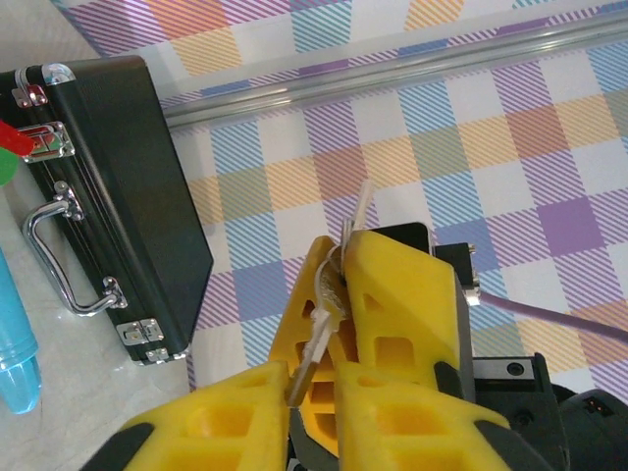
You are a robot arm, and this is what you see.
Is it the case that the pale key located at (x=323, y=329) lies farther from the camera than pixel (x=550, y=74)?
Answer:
No.
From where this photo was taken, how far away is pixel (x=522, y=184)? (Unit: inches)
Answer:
25.9 inches.
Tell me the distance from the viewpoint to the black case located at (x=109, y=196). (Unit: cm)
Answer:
32.4 centimetres.
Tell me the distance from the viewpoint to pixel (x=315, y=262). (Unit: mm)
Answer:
102 millimetres.
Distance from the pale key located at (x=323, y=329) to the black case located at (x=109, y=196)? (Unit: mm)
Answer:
295 millimetres.
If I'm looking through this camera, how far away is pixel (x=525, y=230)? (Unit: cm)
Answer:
64.2 centimetres.
